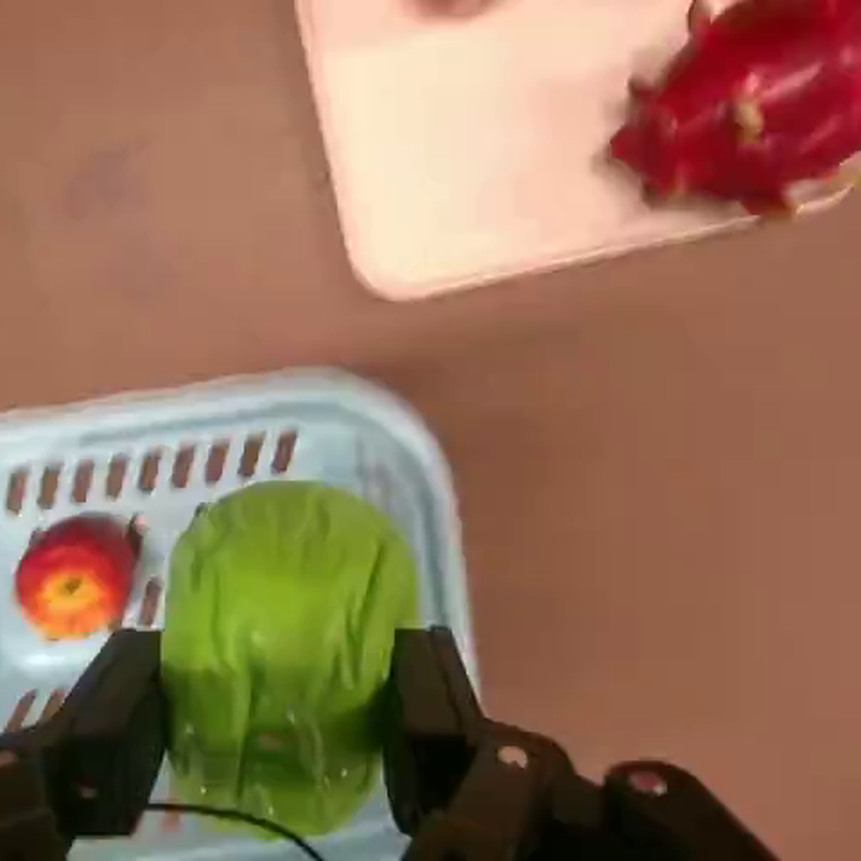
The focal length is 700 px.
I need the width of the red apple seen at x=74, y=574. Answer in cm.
6.5
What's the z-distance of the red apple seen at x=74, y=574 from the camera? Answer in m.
0.396
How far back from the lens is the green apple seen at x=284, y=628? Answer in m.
0.123
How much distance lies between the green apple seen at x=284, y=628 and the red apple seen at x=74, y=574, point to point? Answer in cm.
30.9
